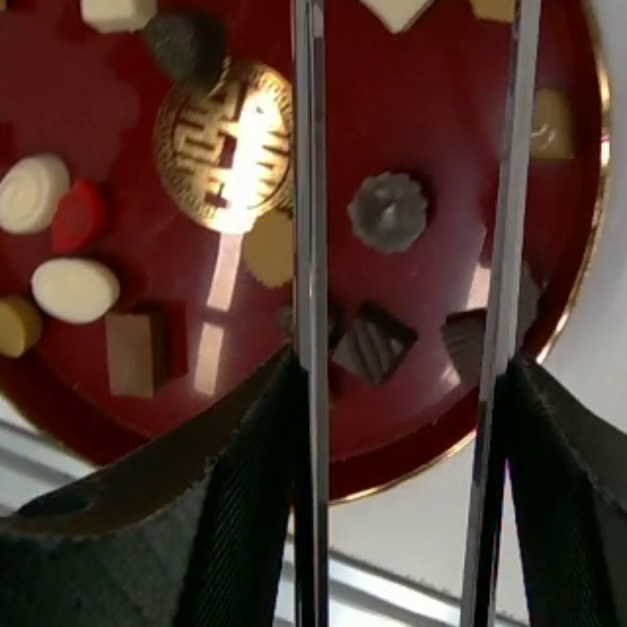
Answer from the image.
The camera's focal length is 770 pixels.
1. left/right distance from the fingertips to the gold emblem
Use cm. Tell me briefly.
7.7 cm left, roughly.
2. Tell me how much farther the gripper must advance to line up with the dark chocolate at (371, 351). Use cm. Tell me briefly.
That'd be 8.6 cm.
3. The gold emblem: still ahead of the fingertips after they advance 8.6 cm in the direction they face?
Yes
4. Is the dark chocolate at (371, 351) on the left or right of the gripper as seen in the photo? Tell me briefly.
Looks like left.
